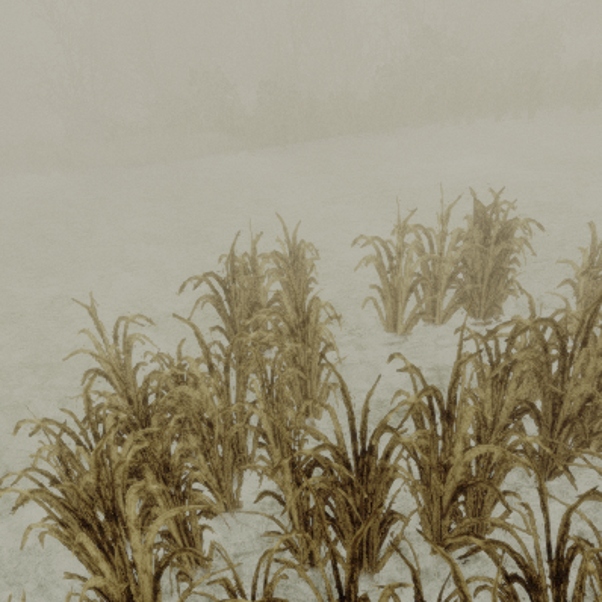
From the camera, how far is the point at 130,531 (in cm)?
243

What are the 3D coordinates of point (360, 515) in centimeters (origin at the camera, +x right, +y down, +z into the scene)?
(40, 145, 318)

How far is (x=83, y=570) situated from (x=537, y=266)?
819 centimetres

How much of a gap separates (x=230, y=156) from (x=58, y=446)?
71.2 ft

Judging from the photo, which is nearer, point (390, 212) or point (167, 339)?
point (167, 339)

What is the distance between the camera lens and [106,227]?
571 inches

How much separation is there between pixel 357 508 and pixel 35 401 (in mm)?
5211

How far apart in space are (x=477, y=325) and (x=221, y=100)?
27012 millimetres

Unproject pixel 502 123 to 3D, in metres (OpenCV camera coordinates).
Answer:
(8.23, -7.21, 22.58)

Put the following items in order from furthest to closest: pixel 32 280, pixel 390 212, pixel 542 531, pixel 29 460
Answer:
pixel 390 212
pixel 32 280
pixel 29 460
pixel 542 531

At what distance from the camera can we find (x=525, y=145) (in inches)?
711

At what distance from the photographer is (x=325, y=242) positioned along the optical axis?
11.2 metres

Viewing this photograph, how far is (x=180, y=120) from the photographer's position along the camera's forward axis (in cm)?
2533

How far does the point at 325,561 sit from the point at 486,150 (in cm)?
1736

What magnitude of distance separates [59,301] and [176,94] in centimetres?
2761

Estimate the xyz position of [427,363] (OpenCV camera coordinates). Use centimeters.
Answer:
(158, 84, 637)

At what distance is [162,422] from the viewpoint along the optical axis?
3.96m

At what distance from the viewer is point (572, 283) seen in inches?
242

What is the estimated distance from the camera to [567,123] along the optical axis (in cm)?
2082

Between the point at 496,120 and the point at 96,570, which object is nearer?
the point at 96,570

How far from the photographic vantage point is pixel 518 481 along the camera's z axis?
4.44 metres

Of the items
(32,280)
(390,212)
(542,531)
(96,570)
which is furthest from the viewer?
(390,212)

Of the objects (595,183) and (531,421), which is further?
(595,183)
